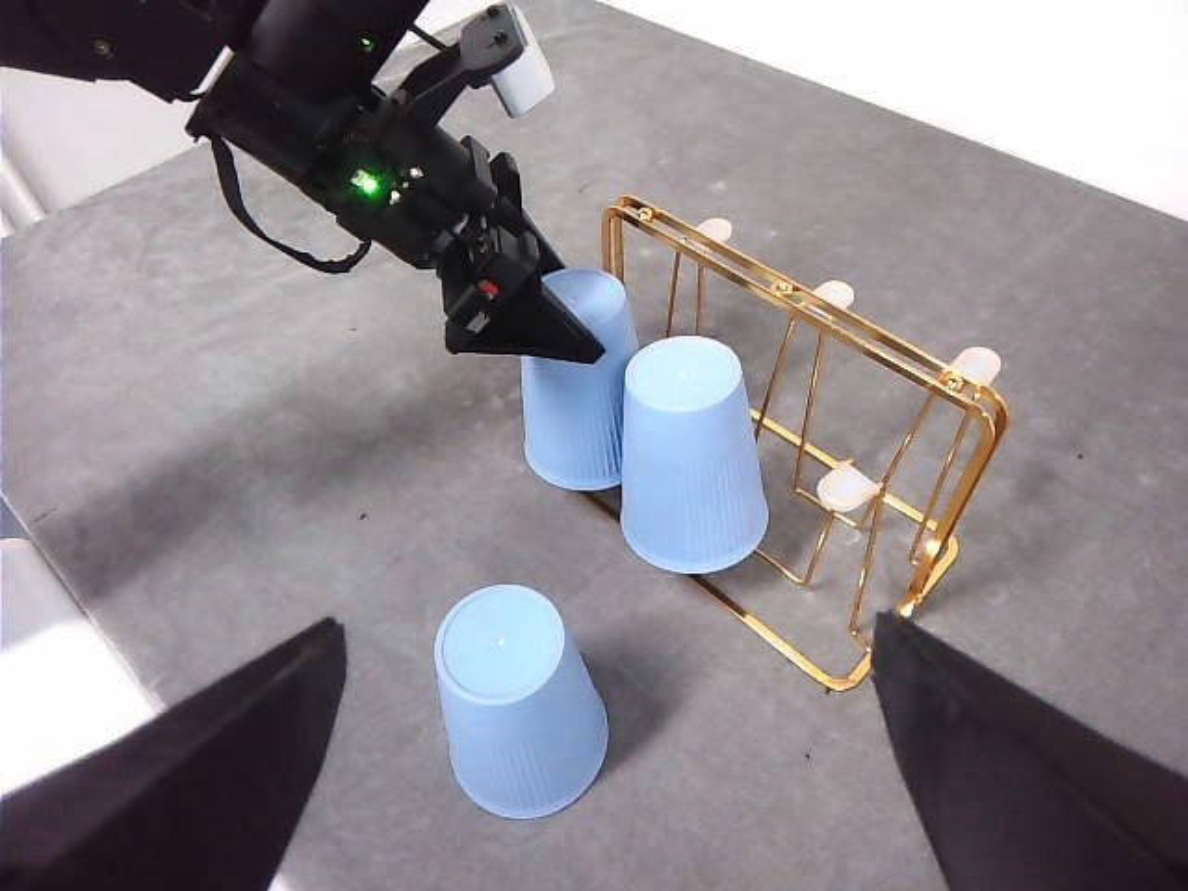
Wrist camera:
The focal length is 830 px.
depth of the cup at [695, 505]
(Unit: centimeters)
About 41.8 cm.
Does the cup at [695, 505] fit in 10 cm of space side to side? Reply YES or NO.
YES.
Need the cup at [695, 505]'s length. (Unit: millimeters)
About 125 mm.
